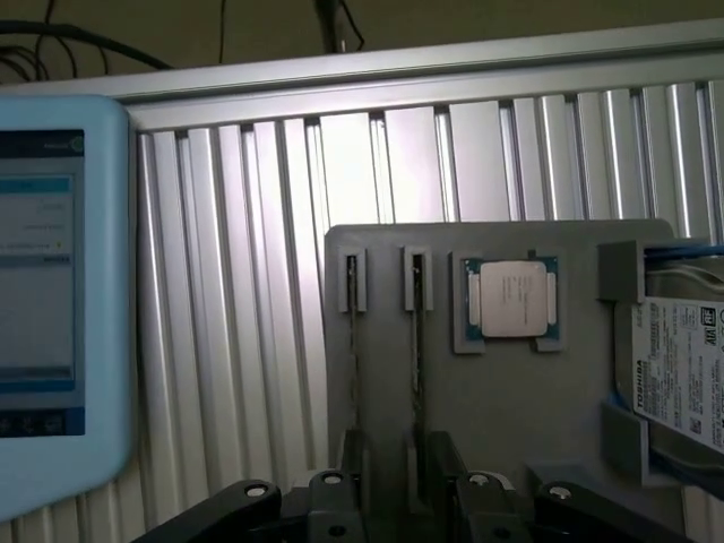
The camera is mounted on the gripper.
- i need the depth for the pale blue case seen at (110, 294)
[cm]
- 23.7cm
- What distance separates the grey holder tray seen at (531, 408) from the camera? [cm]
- 26.1cm
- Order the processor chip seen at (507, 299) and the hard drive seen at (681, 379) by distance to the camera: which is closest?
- the hard drive
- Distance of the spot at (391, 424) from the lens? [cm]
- 26.1cm
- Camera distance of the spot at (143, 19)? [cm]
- 117.1cm
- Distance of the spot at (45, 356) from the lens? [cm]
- 23.7cm
